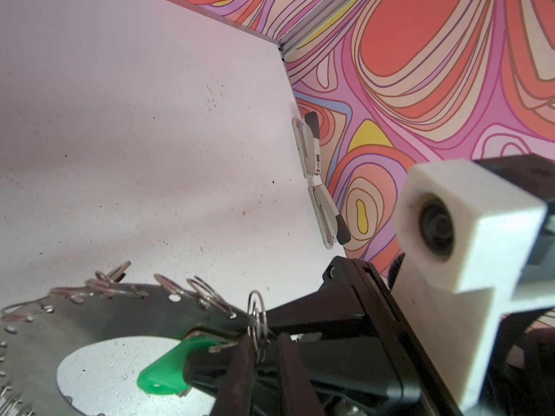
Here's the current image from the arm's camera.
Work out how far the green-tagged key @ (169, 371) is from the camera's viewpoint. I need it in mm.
109 mm or so.
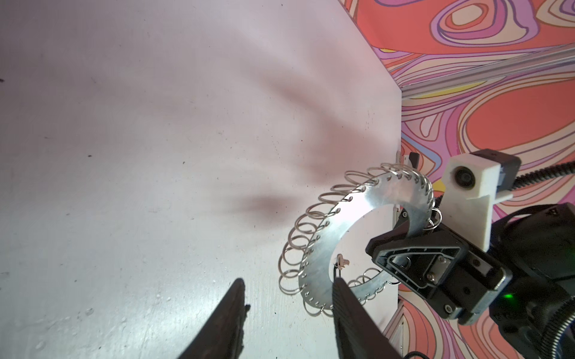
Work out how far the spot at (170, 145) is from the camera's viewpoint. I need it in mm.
165 mm or so.
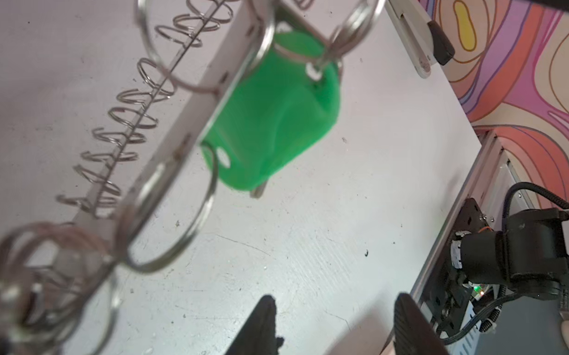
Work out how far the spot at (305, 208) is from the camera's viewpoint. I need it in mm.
313 mm or so.
